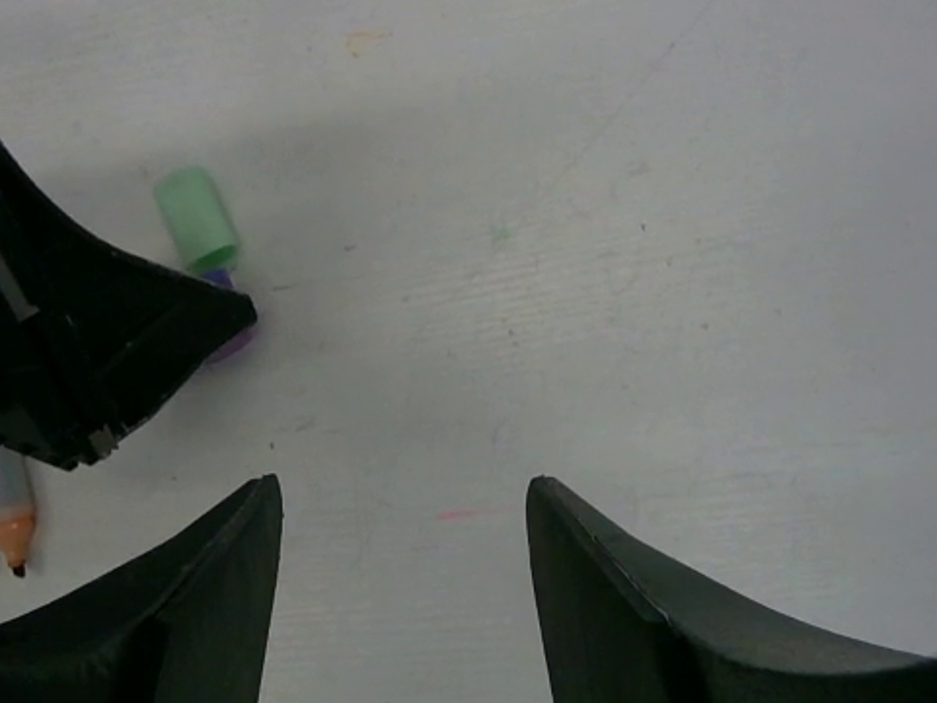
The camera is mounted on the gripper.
Input: Let's figure out how wide the green cap is. Reply in plain English.
Output: I'd say 25 millimetres.
Input: Depth reading at the green cap? Reply in plain English.
Output: 311 millimetres, roughly.
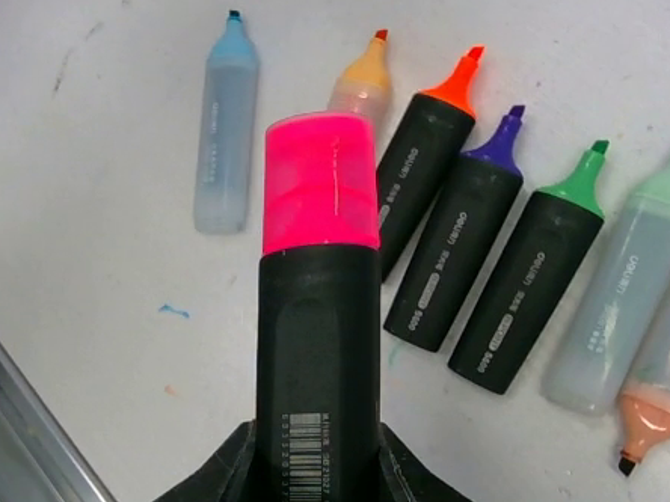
Input: Let's figure out how wide the held cap is. Reply in plain English.
Output: I'd say 24 millimetres.
Input: Depth reading at the held pen? Reply in plain English.
Output: 114 millimetres, roughly.
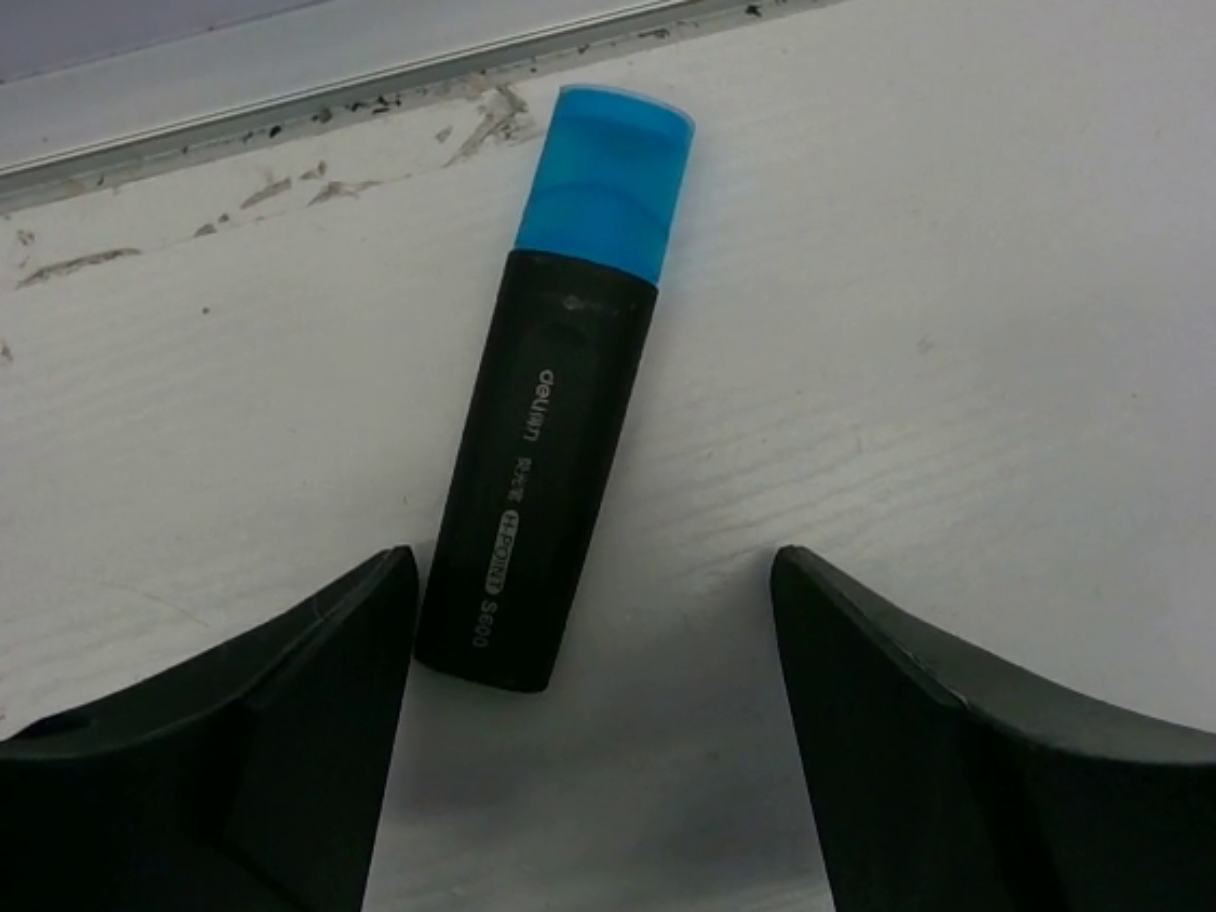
Input: Let's figure out how wide the black highlighter is. Reply in plain English.
Output: I'd say 26 millimetres.
Input: Depth reading at the metal strip? Reply in plain English.
Output: 175 millimetres, roughly.
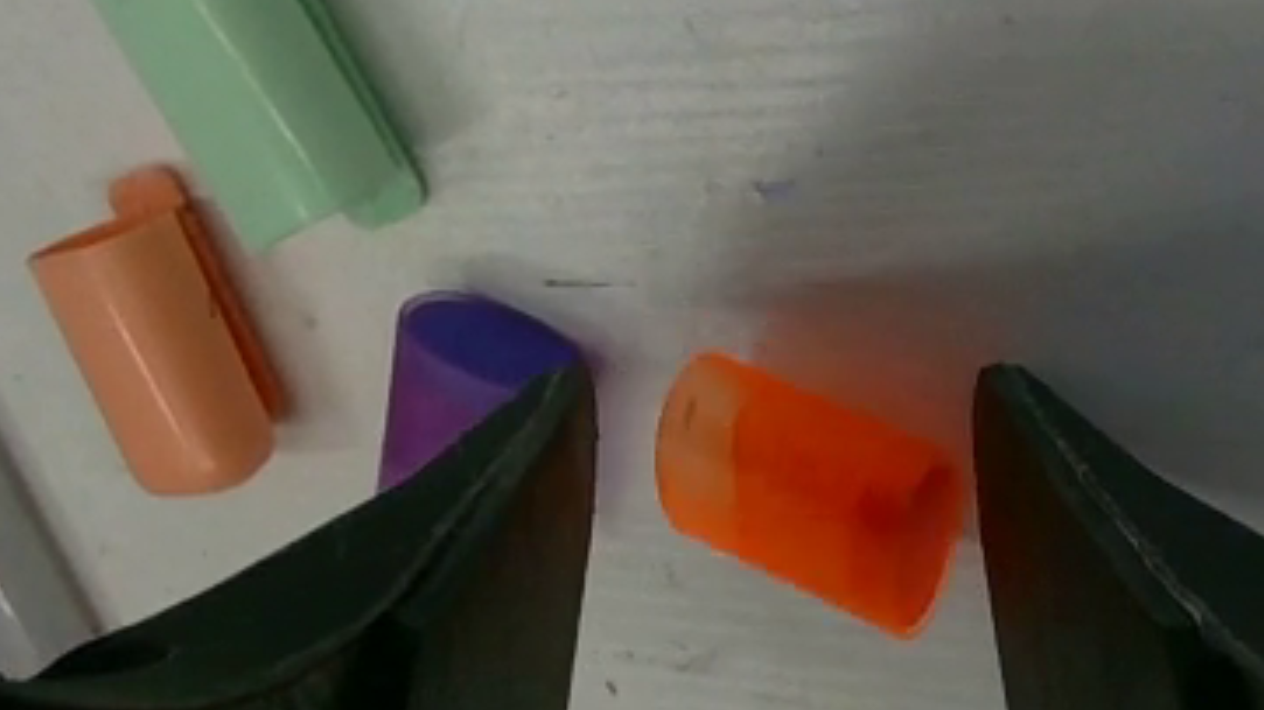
Input: Let's figure out how wide the orange cap near (814, 491) is. Reply in plain English.
Output: I'd say 20 millimetres.
Input: Depth reading at the purple cap near (460, 368)? Reply in plain English.
Output: 165 millimetres, roughly.
